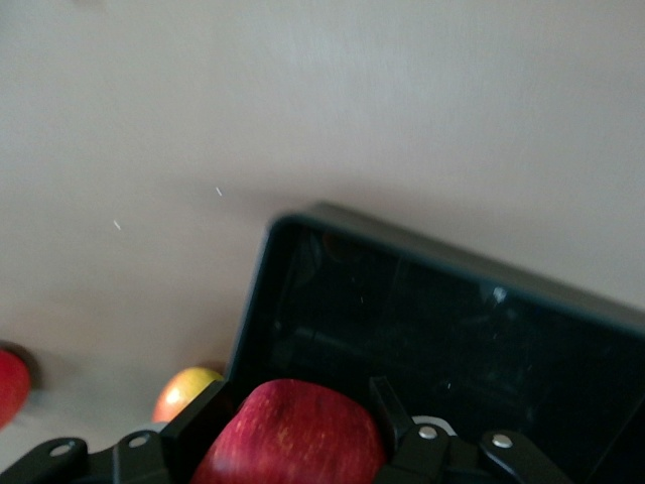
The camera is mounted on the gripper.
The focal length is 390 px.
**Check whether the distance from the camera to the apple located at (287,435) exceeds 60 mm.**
yes

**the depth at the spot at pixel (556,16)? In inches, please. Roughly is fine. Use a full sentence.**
In camera coordinates, the spot at pixel (556,16) has a depth of 10 in.

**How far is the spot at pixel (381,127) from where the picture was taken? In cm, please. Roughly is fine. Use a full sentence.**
From the lens, the spot at pixel (381,127) is about 27 cm away.

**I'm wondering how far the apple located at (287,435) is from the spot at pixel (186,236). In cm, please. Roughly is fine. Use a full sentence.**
Measured in 3D, the distance from the spot at pixel (186,236) to the apple located at (287,435) is 23 cm.

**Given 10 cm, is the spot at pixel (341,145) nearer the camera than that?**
no

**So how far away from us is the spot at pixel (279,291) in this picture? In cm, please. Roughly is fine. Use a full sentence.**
Along the camera's viewing axis, the spot at pixel (279,291) is 31 cm out.

